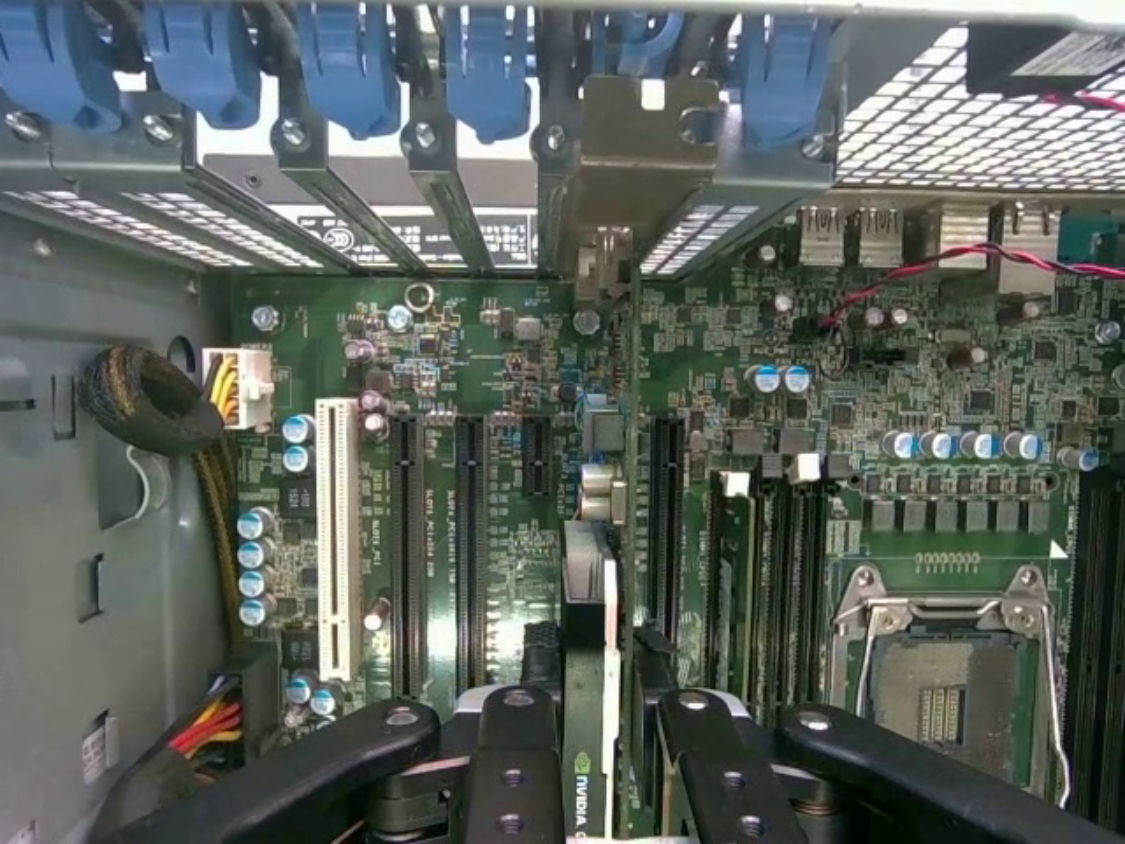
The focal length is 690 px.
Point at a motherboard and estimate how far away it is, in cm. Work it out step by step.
Pixel: (837, 509)
Edges: (240, 455), (1089, 526)
Apparent size = √((1089 - 240)² + (526 - 455)²) = 852 px
Physical size ≈ 27.7 cm
Depth = focal length · physical size / apparent size = 690 · 27.7 / 852 = 22.4 cm
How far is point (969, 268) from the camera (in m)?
0.194
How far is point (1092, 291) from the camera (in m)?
0.223
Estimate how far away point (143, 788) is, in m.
0.165
